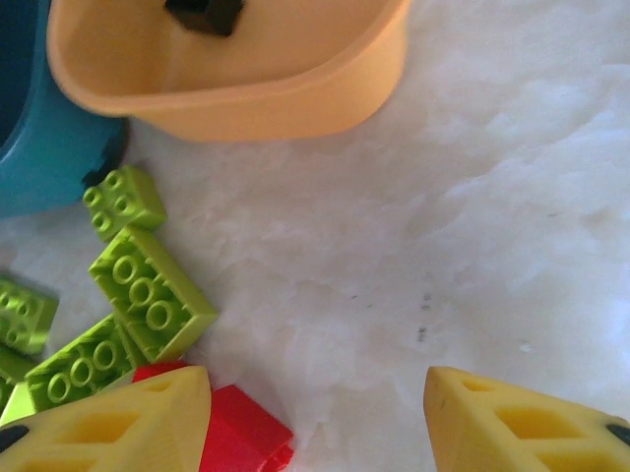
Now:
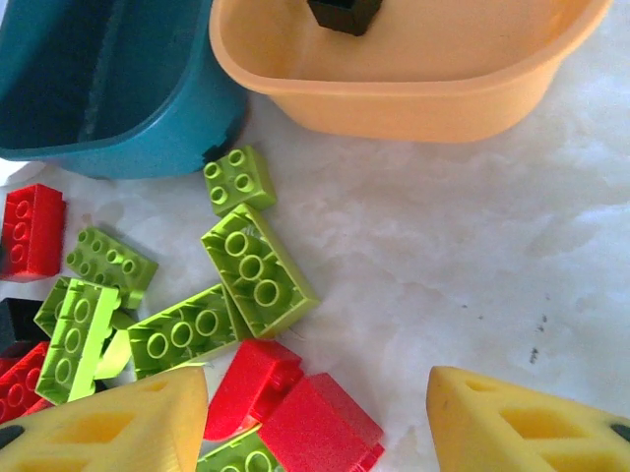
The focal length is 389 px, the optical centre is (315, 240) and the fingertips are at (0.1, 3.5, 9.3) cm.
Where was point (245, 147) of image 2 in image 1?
[125, 167]
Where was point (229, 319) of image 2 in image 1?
[125, 348]
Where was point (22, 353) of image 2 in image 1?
out of view
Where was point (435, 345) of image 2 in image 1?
[332, 340]
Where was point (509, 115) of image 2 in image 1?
[366, 101]
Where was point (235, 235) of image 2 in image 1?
[122, 261]
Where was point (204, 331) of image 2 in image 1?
[103, 365]
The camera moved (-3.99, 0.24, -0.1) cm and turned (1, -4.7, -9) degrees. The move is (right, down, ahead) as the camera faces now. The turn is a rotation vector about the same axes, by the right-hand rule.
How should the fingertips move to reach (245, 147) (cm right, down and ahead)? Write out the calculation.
In image 1: (125, 167)
Lens distortion: small
Without the rotation = (125, 167) rotated by (-1, 4.7, 9) degrees = (176, 151)
Disparity in x = 176 − 245 = -69 px
Pixels from centre = 176 − 315 = -139 px
Depth = (focal length × move right − pixels from centre × move ahead) ÷ disparity = (389 × (-3.99) − (-139) × (-0.1)) ÷ (-69) = (-1552.11 − 13.9) ÷ (-69) = -1566.01 ÷ (-69) = 22.7 cm
Right of the camera = (x − centre x) × depth ÷ focal length = (245 − 315) × 22.7 ÷ 389 = -4.1 cm
Down from the camera = (y − centre y) × depth ÷ focal length = (147 − 240) × 22.7 ÷ 389 = -5.4 cm
From the fingertips = (right, down, depth) − fingertips = (-4.1, -5.4, 22.7) − (0.1, 3.5, 9.3) = (-4.2, -8.9, 13.4) cm
Is that point where the fingertips would close? no
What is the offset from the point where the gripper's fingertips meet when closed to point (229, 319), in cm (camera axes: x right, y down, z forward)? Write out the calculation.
In image 1: (125, 348)
Lens distortion: small
Without the rotation = (125, 348) rotated by (-1, 4.7, 9) degrees = (148, 324)
Disparity in x = 148 − 229 = -81 px
Pixels from centre = 148 − 315 = -167 px
Depth = (focal length × move right − pixels from centre × move ahead) ÷ disparity = (389 × (-3.99) − (-167) × (-0.1)) ÷ (-81) = (-1552.11 − 16.7) ÷ (-81) = -1568.81 ÷ (-81) = 19.4 cm
Right of the camera = (x − centre x) × depth ÷ focal length = (229 − 315) × 19.4 ÷ 389 = -4.3 cm
Down from the camera = (y − centre y) × depth ÷ focal length = (319 − 240) × 19.4 ÷ 389 = 3.9 cm
From the fingertips = (right, down, depth) − fingertips = (-4.3, 3.9, 19.4) − (0.1, 3.5, 9.3) = (-4.4, 0.4, 10.1) cm
Is that point where the fingertips would close? no
